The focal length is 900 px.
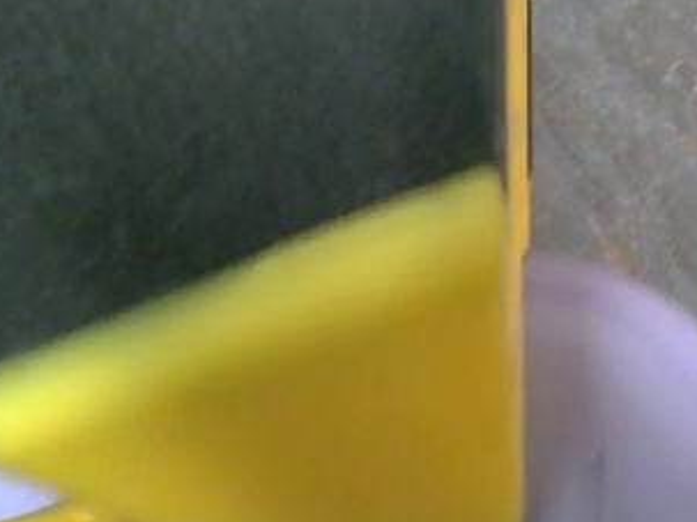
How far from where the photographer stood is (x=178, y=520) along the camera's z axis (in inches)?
2.77

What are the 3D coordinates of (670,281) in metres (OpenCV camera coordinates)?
(0.150, 0.010, 0.405)

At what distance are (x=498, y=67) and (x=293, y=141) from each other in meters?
0.013

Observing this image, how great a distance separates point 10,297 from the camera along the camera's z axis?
0.193 feet

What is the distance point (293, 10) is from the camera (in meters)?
0.049

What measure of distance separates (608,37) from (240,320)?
1.474 feet

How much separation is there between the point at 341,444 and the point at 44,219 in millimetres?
25

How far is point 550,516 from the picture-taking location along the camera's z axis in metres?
0.080

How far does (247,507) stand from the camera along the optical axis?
0.069 meters

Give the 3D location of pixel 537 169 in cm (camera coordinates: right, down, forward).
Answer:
(8.8, -4.3, 41.1)

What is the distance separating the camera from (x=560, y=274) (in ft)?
0.265

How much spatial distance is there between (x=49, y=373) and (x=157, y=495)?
0.043 ft

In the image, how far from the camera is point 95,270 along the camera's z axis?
2.26 inches

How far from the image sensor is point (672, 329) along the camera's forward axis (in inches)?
3.17

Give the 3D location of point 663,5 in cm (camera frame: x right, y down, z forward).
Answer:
(18.0, -14.6, 48.8)

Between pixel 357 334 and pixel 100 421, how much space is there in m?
0.018

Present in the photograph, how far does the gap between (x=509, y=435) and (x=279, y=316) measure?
2.2 cm

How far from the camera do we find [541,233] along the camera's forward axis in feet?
1.299
